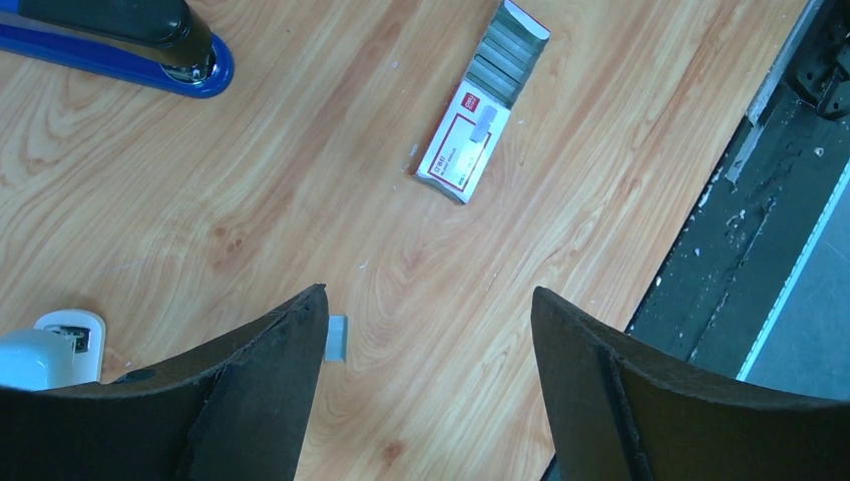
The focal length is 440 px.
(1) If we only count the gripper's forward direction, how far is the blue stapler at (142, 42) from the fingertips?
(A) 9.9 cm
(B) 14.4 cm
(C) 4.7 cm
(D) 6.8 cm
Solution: A
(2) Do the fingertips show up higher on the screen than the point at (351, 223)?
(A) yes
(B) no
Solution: B
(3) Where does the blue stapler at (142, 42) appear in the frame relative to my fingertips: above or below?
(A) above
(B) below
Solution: A
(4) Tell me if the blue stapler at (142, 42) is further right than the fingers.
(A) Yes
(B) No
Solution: B
